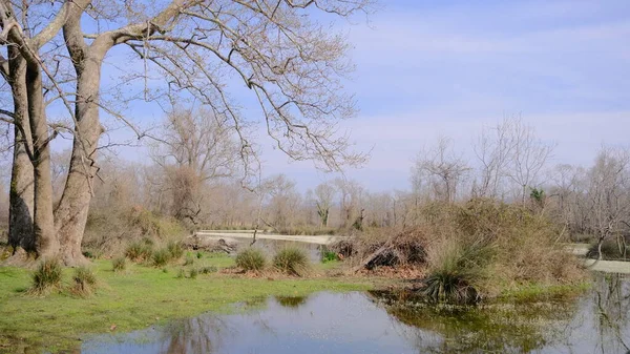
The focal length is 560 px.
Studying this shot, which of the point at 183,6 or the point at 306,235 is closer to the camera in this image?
the point at 183,6

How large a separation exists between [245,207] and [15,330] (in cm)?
5819

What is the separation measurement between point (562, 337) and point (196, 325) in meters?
5.58

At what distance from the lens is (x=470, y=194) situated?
62.1 ft

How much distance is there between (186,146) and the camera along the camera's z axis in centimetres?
4006

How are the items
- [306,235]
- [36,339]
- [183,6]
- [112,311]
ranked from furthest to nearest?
[306,235], [183,6], [112,311], [36,339]

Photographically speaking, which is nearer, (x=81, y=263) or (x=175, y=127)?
(x=81, y=263)

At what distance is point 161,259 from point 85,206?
256cm

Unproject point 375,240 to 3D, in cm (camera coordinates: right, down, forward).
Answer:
(188, 196, 1744)

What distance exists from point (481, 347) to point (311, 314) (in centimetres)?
318

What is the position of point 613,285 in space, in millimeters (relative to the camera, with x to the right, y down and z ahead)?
(8247, 2986, 15492)

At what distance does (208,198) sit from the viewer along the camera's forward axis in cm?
3906

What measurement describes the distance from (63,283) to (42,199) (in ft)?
11.1

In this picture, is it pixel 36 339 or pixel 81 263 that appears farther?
pixel 81 263

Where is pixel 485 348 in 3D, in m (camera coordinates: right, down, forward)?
(2.34, 2.35, 7.71)

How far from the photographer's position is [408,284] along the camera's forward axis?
13.9 metres

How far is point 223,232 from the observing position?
47469mm

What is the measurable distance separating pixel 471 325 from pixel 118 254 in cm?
1141

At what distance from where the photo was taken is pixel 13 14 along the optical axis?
956 centimetres

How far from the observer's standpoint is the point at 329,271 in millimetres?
16281

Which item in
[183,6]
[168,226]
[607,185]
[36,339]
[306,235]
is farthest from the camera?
[306,235]

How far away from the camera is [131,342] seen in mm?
7199

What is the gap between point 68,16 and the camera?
40.4ft
